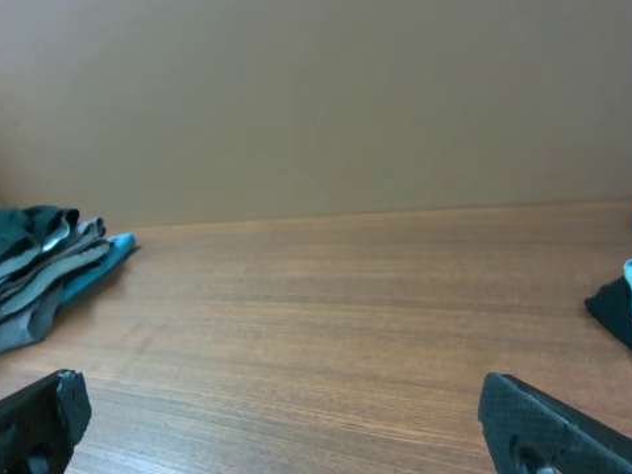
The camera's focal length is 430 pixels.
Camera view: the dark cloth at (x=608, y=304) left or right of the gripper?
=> right
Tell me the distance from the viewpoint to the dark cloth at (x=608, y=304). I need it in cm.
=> 34.4 centimetres
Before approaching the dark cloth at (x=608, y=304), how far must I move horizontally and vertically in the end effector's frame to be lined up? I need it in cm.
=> 26.2 centimetres right; 12.2 centimetres down
